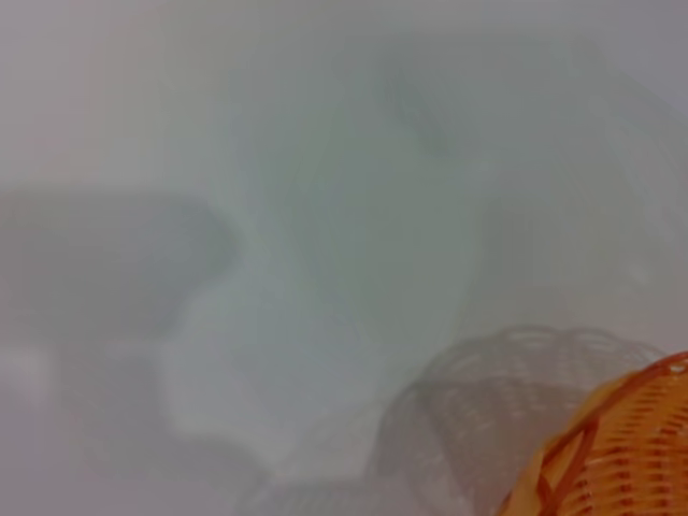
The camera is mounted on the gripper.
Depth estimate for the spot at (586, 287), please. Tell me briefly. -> About 27.4 cm from the camera.
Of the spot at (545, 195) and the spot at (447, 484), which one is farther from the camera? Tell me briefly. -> The spot at (545, 195) is the farther one.
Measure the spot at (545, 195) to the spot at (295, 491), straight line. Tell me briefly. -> Best guess: 16.0 cm.
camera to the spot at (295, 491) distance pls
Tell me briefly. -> Its depth is about 22.2 cm.
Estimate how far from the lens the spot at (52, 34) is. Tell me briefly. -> It's roughly 24.1 cm from the lens.
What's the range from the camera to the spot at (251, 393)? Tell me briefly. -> 22.4 cm or so.
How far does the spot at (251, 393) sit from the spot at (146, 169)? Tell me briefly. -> About 8.8 cm apart.
